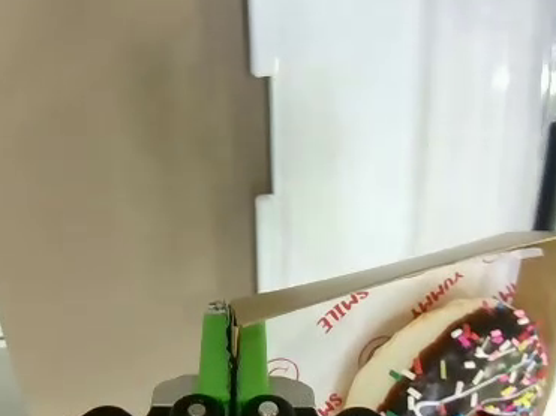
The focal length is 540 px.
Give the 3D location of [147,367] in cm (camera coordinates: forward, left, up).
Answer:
(50.5, 12.5, -15.7)

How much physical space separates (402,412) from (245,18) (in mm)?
323

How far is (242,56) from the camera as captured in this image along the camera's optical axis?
1.356ft

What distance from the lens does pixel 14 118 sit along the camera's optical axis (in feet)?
1.249

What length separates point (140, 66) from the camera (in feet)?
1.292

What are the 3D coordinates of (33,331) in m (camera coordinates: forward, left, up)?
(0.455, 0.222, -0.116)

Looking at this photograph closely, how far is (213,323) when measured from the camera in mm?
138

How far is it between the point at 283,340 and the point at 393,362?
3.7 cm

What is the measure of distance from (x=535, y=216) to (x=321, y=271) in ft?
0.851

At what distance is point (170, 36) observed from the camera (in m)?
0.392

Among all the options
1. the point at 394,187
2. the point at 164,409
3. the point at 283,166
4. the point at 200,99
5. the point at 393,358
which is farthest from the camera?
the point at 394,187

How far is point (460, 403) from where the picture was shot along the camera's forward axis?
0.170 meters

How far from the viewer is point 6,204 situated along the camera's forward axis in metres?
0.404

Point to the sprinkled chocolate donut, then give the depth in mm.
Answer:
(465,383), 168 mm

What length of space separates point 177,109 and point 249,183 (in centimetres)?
8.9

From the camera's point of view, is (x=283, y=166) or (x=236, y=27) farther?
(x=283, y=166)

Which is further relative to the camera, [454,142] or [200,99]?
[454,142]

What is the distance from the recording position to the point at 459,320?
172 mm
